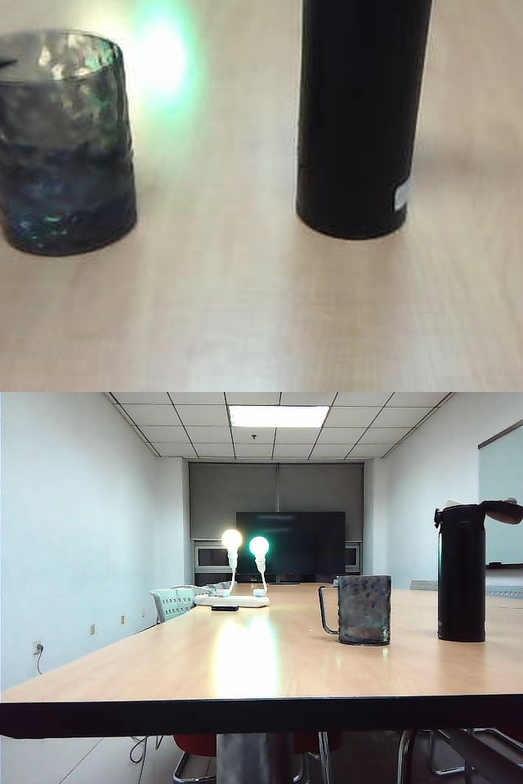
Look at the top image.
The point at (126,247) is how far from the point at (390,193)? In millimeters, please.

143

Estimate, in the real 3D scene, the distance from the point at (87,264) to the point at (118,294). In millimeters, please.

31

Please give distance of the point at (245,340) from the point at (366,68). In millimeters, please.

138

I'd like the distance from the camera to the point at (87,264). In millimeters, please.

371

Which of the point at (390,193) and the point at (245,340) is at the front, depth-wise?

point at (245,340)

